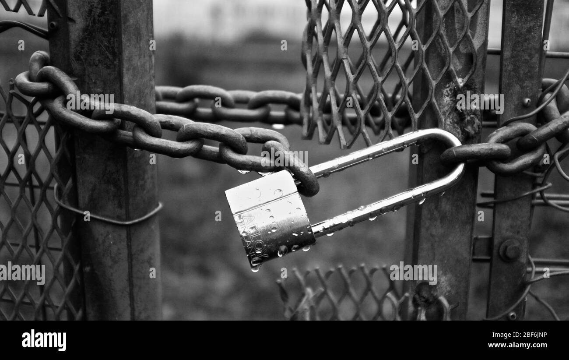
The width across the padlock body at 269,217 works out to 0.045 m.
Between the padlock at 286,210 and the padlock shackle at 394,198, the bigger item is the padlock.
Measured across, the padlock shackle at 394,198 comes to 0.040 m.
The estimated depth of the padlock body at 269,217 from the camera is 0.452 m.
